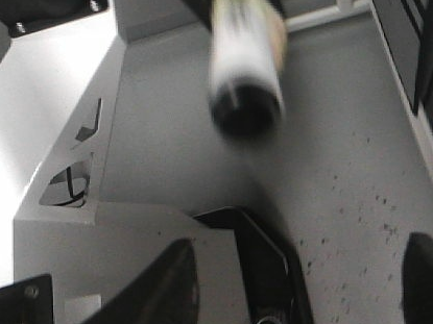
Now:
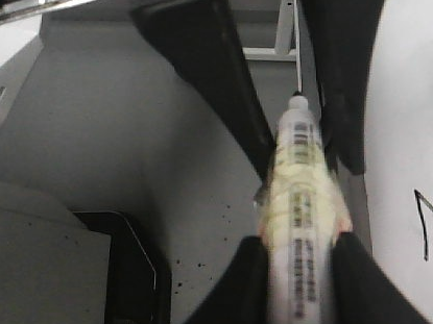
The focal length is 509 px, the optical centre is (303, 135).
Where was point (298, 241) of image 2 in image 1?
moved
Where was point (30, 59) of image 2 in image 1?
[117, 64]
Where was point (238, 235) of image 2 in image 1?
[353, 203]
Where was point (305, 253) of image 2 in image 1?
moved
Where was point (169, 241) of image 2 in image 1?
[287, 224]
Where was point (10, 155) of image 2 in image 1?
[121, 179]
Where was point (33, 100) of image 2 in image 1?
[127, 122]
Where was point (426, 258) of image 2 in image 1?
out of view
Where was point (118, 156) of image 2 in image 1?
[217, 155]
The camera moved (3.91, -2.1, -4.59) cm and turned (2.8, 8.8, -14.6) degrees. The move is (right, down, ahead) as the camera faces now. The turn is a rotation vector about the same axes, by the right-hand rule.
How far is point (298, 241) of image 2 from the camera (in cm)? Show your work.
Same point in image 1: it moved, so can't triangulate
Depth by eye ≈ 10.7 cm
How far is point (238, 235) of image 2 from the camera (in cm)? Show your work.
Same point in image 1: (353, 203)
Lens distortion: small
Without the rotation = (353, 203) rotated by (-2.8, -8.8, 14.6) degrees = (253, 229)
Shift in x = 253 - 238 = 15 px
Pixels from centre = 253 - 303 = -50 px
Depth = (focal length · move right - pixels from centre · move ahead) / shift = (509 · 3.91 - (-50) · (-4.59)) / 15 = (1990.19 - 229.5) / 15 = 1760.69 / 15 = 117.4 cm
